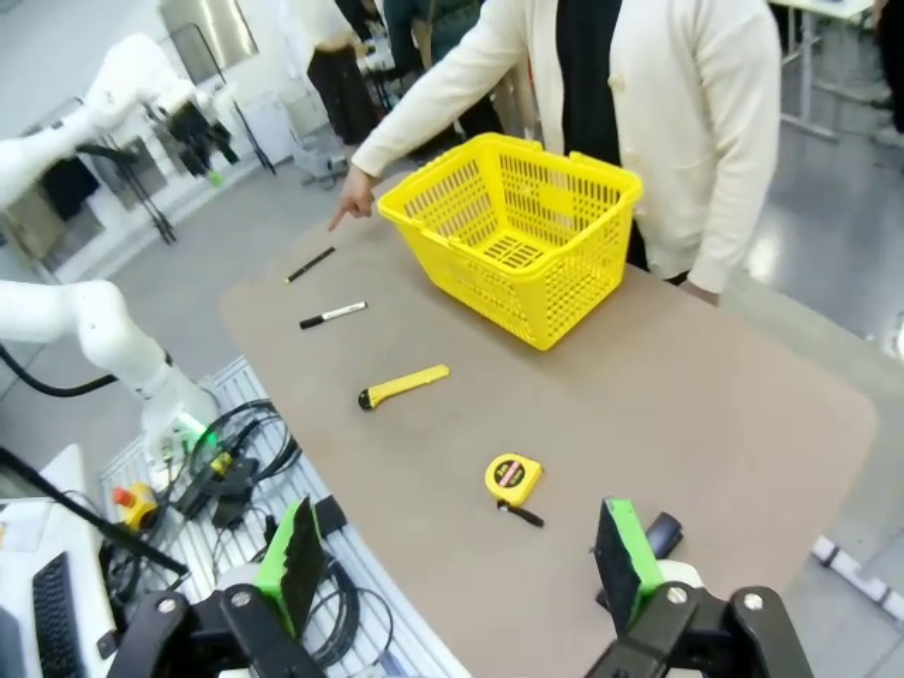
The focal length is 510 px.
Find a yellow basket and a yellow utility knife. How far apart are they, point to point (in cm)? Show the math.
Yellow basket: at (516, 226), depth ≈ 93.5 cm
Yellow utility knife: at (372, 396), depth ≈ 76.5 cm
Difference in the image plane ≈ 38.6 cm
Depth difference = 93.5 - 76.5 = 17.0 cm
Total distance = sqrt(difference in the image plane^2 + depth difference^2) = sqrt(38.6^2 + 17.0^2) = 42.2 cm
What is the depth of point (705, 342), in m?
0.67
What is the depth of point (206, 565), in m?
0.82
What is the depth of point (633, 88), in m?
0.64
